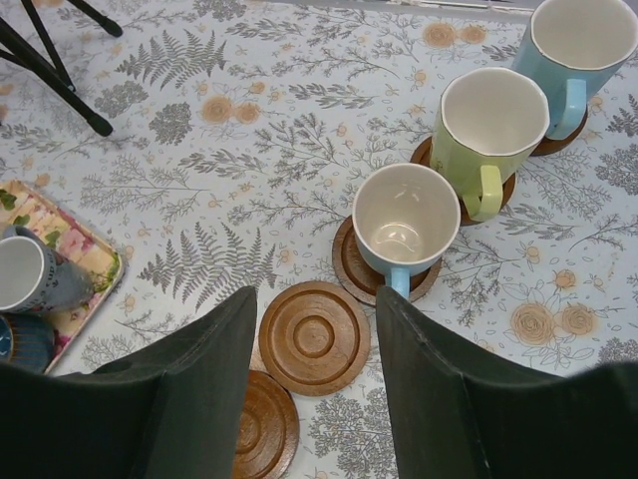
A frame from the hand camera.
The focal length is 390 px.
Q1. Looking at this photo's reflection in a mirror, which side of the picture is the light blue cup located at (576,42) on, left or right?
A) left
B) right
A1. A)

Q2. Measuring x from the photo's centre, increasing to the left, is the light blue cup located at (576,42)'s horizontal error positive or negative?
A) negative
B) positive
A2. A)

